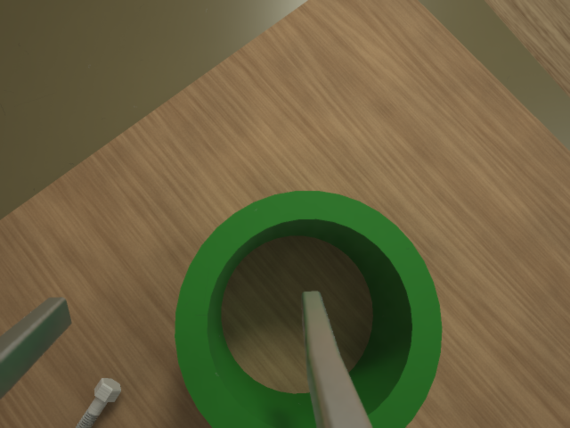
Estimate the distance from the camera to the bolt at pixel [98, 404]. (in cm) 15.9
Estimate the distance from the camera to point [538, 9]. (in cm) 124.7
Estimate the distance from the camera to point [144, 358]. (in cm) 17.1
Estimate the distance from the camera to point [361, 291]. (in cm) 18.4
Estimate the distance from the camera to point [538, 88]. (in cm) 21.5
